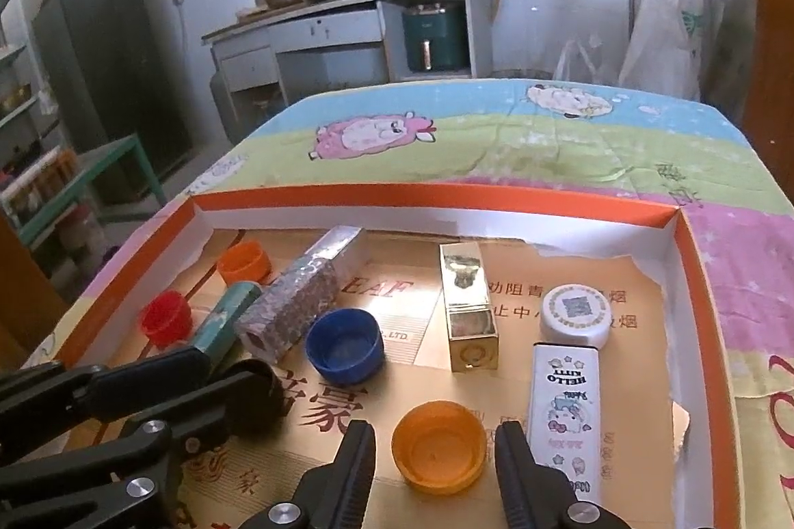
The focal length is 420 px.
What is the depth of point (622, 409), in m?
0.14
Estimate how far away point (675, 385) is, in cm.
14.3
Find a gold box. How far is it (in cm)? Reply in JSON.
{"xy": [470, 310], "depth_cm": 15.9}
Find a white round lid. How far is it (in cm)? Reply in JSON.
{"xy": [574, 315], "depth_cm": 15.9}
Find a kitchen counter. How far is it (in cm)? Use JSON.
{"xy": [344, 26], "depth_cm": 126.4}
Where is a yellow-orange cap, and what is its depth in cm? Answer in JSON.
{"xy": [440, 447], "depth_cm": 13.6}
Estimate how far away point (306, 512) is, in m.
0.08
